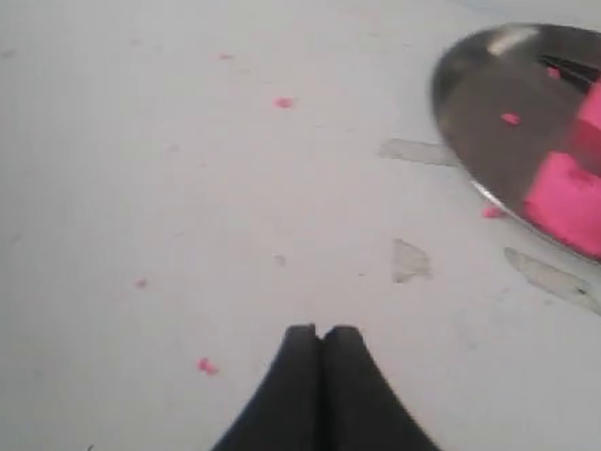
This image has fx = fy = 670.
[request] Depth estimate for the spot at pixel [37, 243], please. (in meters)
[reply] 0.342 meters
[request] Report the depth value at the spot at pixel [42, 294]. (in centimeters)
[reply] 32.4 centimeters
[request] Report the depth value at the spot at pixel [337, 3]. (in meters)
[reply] 0.551 meters
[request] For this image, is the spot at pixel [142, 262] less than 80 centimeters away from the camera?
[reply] yes
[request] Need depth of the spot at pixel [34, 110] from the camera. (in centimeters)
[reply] 40.6 centimeters
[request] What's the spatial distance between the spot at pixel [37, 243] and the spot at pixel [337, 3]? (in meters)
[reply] 0.329 meters
